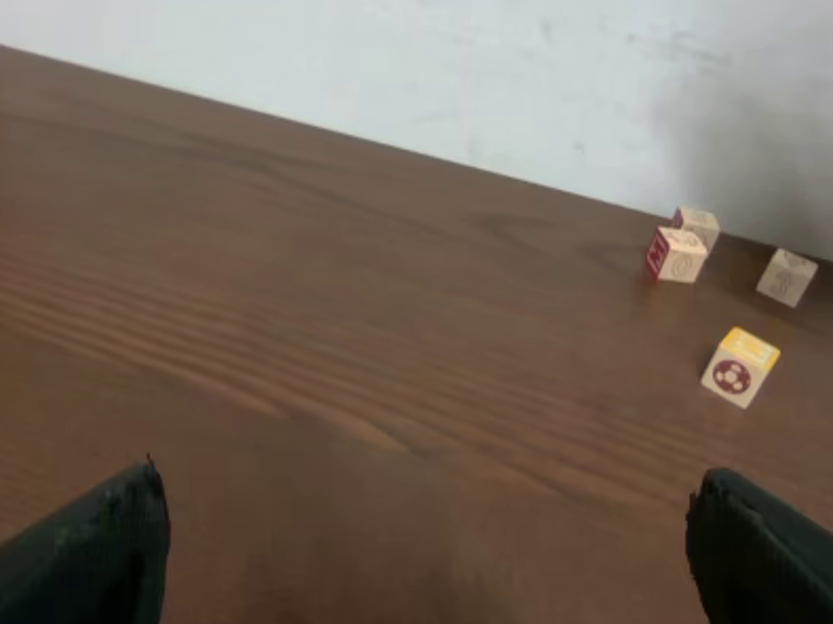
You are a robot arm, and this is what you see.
The sideways correction needed to align the end effector with the block at (743,363) is 18 centimetres to the right.
